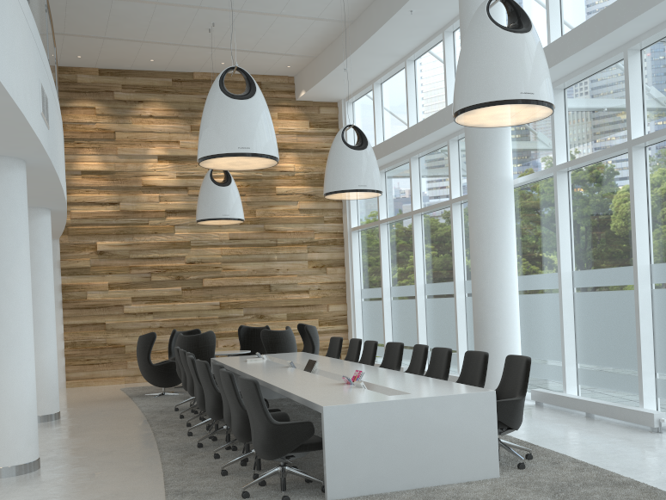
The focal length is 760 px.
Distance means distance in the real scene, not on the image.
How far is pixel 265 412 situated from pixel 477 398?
176 centimetres

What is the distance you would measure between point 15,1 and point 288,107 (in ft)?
38.6

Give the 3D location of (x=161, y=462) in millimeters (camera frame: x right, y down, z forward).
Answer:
(-1718, 2133, 7616)

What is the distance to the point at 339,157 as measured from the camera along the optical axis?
36.3 ft

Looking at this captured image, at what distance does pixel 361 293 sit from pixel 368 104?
421cm

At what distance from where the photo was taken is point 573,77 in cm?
962

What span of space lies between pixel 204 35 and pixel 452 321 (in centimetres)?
716

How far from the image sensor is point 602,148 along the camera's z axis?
930 centimetres

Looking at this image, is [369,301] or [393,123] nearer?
[393,123]

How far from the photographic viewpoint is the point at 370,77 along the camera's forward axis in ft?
52.8

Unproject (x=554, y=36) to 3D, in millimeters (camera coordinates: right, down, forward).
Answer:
(2932, -2810, 10156)

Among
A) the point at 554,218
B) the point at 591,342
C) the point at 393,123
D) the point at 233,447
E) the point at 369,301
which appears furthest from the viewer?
the point at 369,301

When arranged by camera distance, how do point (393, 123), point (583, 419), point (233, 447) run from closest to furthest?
point (233, 447) → point (583, 419) → point (393, 123)

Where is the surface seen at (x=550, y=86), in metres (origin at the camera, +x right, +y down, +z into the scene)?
(1.83, -1.37, 6.45)

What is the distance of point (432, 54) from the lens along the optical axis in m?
14.1

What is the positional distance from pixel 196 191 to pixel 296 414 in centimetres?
783

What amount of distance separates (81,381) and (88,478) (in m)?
9.47

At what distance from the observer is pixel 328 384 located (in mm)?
7393

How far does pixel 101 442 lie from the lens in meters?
9.03

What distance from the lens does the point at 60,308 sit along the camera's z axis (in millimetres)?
16112

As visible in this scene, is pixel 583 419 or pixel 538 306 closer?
pixel 583 419

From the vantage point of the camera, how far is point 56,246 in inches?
637

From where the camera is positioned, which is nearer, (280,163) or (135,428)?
(135,428)
